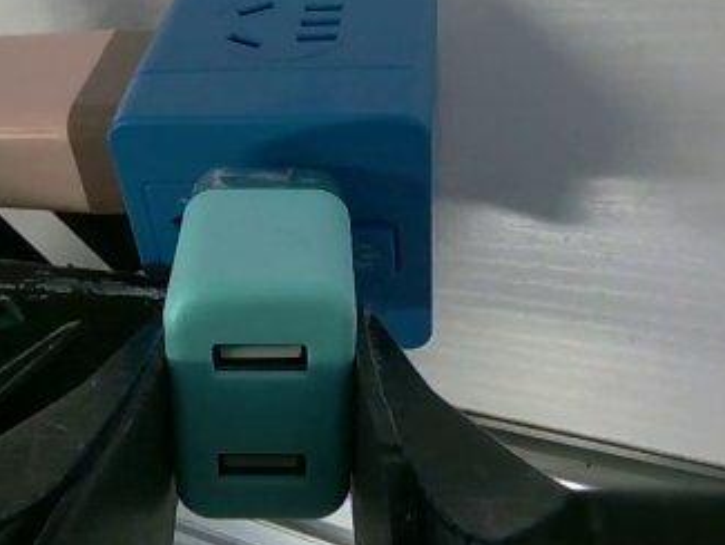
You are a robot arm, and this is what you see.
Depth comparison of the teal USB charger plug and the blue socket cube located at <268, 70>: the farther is the blue socket cube.
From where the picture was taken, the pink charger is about 18.2 centimeters away.
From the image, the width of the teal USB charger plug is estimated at 2.7 centimeters.
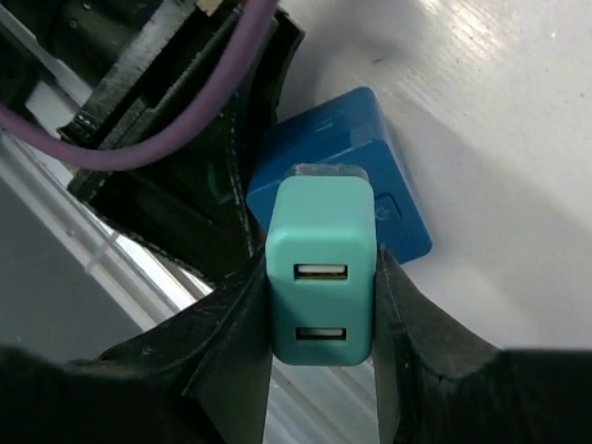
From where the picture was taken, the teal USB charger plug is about 11.6 centimeters away.
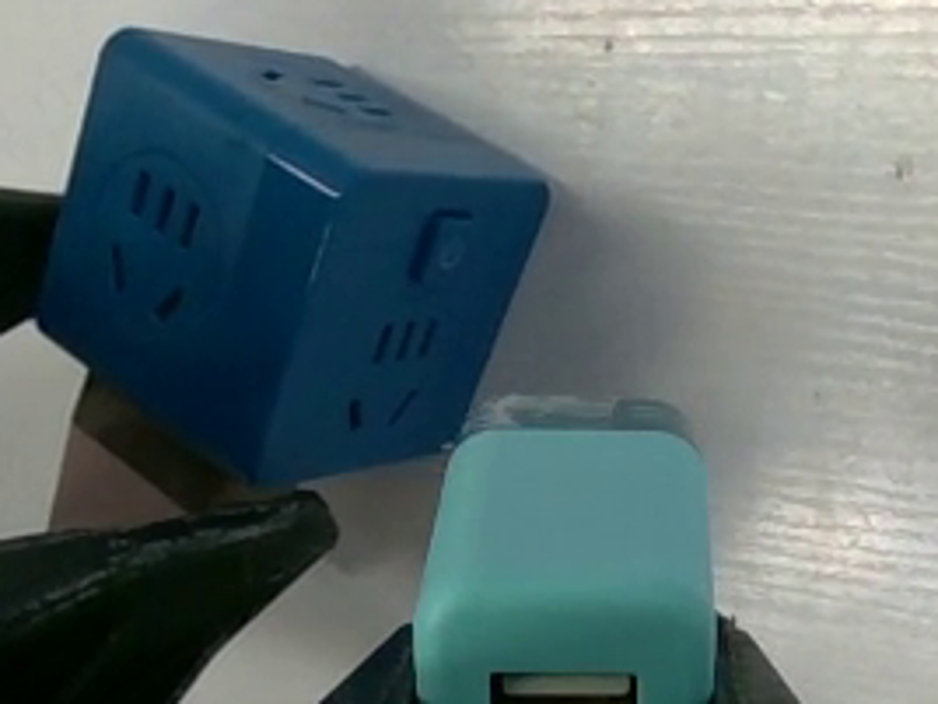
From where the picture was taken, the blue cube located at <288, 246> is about 21.7 centimeters away.
